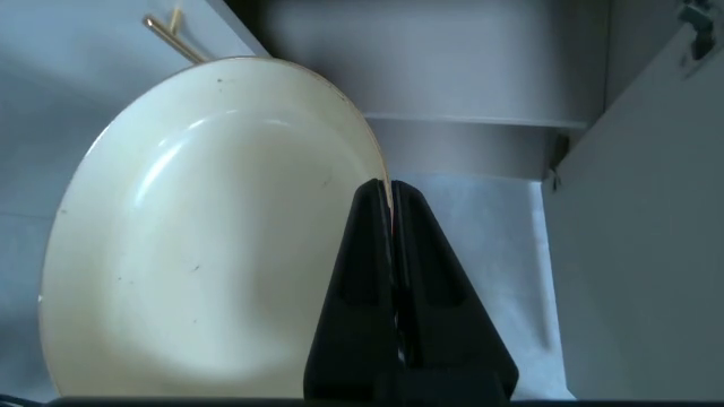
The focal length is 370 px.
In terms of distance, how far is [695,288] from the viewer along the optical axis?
0.30 metres

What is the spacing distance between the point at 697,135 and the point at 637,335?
22.9 centimetres

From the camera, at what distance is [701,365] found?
297 millimetres

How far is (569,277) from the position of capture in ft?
2.01

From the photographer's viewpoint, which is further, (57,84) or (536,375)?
(536,375)

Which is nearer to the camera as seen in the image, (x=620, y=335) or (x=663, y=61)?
(x=663, y=61)

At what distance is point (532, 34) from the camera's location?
0.52m

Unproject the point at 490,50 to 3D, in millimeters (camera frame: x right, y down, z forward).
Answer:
(190, -223, 538)

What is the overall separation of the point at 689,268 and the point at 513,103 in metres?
0.29

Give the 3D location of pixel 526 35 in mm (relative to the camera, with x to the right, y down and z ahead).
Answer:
(237, -239, 525)

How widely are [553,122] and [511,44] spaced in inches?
5.15

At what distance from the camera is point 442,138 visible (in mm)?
834

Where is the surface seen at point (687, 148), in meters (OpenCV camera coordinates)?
(0.267, -0.044, 0.299)

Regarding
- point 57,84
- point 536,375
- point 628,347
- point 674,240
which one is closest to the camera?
point 674,240

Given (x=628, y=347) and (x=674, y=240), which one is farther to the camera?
(x=628, y=347)

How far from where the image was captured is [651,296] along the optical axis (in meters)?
0.36

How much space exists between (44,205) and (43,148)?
0.10 m

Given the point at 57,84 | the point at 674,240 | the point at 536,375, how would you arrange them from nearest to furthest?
the point at 674,240 < the point at 57,84 < the point at 536,375

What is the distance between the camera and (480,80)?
1.754 ft

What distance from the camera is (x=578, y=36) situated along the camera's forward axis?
501mm

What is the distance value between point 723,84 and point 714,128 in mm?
31

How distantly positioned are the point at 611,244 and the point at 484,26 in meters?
0.35

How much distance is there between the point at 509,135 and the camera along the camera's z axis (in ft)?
2.60
